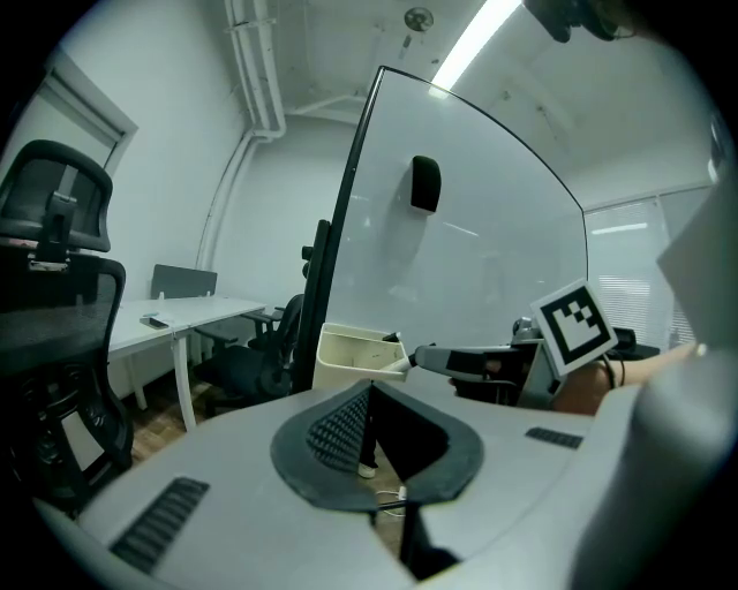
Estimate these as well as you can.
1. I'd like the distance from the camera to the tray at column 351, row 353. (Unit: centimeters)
About 24.2 cm from the camera.
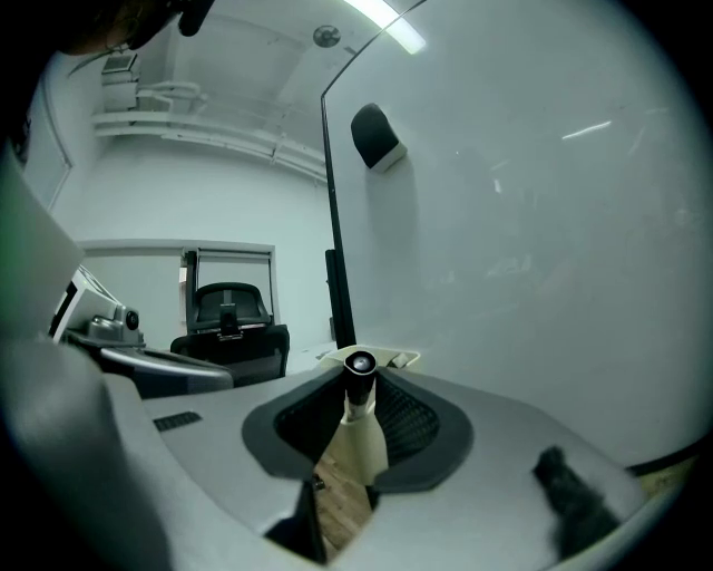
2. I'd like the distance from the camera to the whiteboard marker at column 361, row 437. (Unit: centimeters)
About 10.2 cm from the camera.
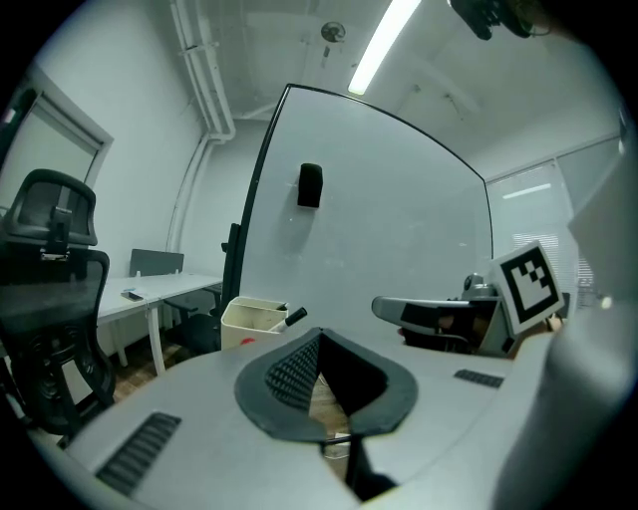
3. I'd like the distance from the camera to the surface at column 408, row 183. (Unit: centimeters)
About 42.7 cm from the camera.
